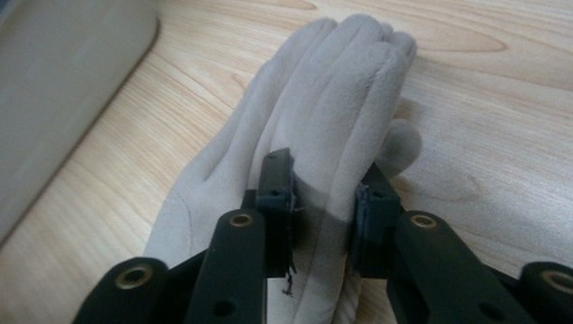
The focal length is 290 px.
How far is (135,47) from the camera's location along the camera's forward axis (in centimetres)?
20.3

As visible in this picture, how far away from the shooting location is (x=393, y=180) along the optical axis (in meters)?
0.114

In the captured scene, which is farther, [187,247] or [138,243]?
[138,243]

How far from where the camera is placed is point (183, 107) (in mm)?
184

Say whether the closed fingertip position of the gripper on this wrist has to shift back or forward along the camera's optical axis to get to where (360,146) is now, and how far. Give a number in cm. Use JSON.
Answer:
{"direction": "back", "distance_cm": 2.9}

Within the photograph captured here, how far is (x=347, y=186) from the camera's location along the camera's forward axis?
8.3 centimetres

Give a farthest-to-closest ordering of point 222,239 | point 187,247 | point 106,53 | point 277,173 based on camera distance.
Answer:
point 106,53 → point 187,247 → point 277,173 → point 222,239

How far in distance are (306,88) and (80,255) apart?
174 mm

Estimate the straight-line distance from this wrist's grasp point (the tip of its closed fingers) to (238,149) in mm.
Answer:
29

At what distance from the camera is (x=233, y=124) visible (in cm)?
13.0

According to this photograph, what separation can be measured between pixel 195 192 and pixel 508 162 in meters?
0.124

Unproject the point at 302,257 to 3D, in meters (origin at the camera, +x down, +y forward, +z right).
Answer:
(0.028, 0.087, 0.005)

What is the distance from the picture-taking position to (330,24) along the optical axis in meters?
0.117

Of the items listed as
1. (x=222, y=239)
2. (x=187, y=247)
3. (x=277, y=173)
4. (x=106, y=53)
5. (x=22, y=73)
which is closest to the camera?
(x=222, y=239)

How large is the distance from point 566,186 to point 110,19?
244mm

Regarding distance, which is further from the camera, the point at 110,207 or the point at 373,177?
the point at 110,207

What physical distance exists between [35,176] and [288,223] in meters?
0.207

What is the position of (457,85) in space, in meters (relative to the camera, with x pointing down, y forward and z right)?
(-0.034, 0.129, 0.076)

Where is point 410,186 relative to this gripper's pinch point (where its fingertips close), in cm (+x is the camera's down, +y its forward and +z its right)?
(0.4, 0.7, 4.1)

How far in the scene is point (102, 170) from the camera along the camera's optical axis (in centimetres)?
19.3

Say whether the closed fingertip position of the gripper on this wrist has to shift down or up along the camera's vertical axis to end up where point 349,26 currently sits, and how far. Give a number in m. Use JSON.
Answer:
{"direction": "up", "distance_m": 0.054}

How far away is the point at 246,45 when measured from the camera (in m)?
0.182

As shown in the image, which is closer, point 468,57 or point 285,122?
point 285,122

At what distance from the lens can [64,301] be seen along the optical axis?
0.559ft

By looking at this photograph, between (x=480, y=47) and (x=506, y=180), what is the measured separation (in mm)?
61

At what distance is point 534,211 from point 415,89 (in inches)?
2.61

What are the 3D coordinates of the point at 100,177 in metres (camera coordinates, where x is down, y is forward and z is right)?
(0.010, 0.191, -0.121)
